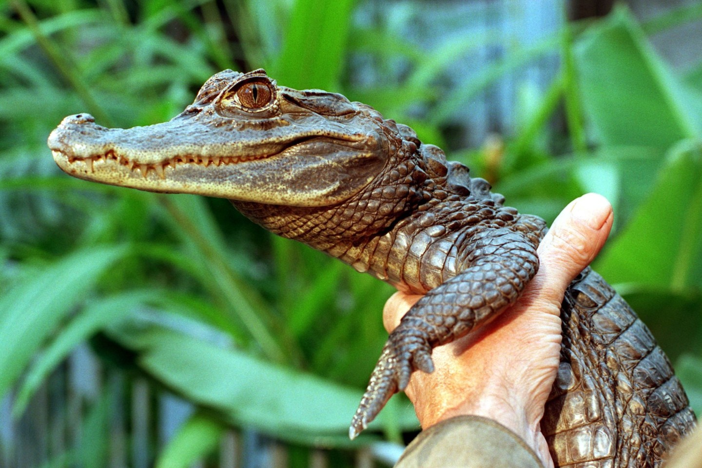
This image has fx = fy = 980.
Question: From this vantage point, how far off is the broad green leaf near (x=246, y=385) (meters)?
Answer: 0.890

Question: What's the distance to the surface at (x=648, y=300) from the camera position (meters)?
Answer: 0.843

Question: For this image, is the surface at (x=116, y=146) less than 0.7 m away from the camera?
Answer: Yes.

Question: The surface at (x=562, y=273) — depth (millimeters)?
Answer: 530

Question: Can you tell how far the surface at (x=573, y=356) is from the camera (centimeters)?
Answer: 53.3

